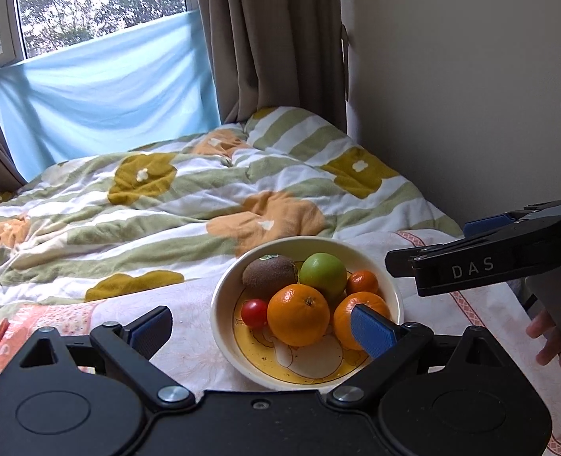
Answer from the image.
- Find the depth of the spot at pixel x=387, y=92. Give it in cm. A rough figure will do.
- 104 cm
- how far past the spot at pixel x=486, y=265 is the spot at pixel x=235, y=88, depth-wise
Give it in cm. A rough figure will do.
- 104 cm
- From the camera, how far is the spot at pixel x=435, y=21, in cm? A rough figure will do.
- 67 cm
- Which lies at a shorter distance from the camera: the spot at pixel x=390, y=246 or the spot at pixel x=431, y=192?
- the spot at pixel x=390, y=246
